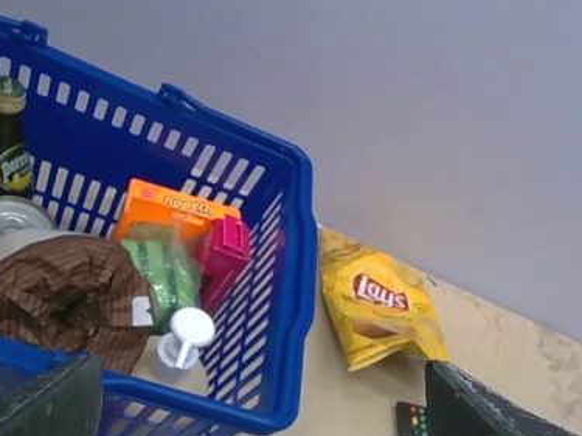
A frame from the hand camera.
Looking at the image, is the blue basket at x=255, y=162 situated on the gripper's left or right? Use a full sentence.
Relative to my fingers, the blue basket at x=255, y=162 is on my left.
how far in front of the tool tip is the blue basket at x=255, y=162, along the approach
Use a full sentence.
Measured along the approach axis, the fingertips are short of the blue basket at x=255, y=162 by 0.364 m.
